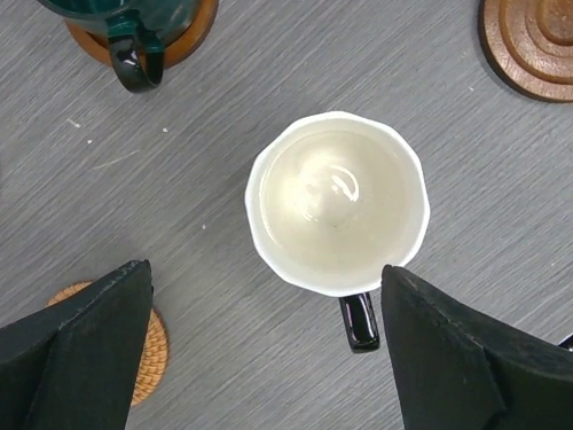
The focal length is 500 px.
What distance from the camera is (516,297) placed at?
0.342 meters

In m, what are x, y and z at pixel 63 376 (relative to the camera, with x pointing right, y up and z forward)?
(-0.040, -0.029, 0.087)

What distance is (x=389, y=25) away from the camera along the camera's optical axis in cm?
33.1

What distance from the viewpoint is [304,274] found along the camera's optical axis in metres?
0.230

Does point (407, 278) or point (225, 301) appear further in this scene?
point (225, 301)

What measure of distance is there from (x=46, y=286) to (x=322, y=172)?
0.778ft

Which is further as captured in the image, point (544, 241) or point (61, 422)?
point (544, 241)

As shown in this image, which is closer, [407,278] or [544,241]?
[407,278]

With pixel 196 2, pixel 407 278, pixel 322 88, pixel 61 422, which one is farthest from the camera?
pixel 322 88

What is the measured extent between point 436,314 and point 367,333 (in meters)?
0.149

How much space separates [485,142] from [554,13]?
0.091m

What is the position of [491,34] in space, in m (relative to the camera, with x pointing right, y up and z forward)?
(0.131, 0.116, 0.319)

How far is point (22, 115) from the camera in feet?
1.151

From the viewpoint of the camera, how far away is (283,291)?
35.1 centimetres

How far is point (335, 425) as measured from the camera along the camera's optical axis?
14.08 inches

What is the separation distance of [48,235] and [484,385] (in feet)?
1.140

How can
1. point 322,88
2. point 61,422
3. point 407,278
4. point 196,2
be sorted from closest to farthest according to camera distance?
point 61,422, point 407,278, point 196,2, point 322,88

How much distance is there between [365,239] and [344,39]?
0.519 ft

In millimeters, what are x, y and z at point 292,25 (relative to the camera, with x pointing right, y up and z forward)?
(4, 128, 335)

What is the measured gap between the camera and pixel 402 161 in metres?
0.224

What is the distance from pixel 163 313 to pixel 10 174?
15.1cm

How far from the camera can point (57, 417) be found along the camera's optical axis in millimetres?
84

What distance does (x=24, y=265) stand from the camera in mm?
361
